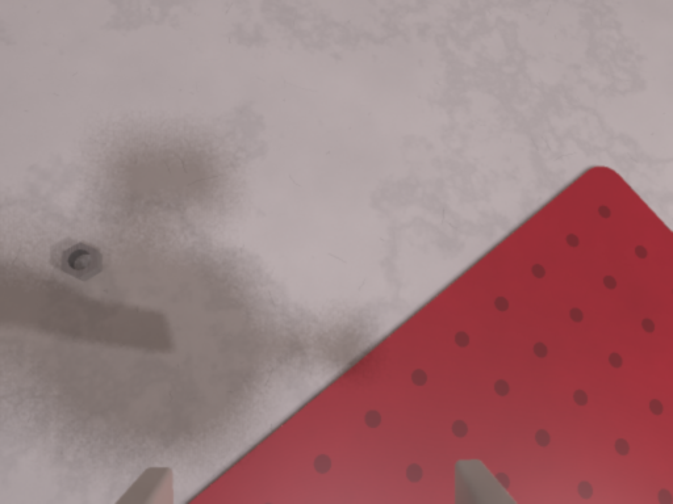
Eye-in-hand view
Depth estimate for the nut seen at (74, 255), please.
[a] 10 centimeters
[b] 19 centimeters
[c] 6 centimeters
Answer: b
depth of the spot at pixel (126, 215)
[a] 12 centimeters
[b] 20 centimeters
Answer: b
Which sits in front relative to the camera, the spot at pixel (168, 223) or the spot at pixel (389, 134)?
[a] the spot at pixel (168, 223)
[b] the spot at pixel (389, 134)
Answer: a
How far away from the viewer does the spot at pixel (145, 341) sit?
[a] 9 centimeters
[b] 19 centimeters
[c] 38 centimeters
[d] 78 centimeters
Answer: b
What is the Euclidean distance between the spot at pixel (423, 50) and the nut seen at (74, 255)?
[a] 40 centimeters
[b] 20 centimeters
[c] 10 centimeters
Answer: b
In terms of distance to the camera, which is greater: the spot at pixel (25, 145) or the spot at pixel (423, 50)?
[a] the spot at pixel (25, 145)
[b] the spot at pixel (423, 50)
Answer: b
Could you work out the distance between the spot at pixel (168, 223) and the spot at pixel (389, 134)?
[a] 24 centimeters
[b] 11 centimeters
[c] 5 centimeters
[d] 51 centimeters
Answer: b
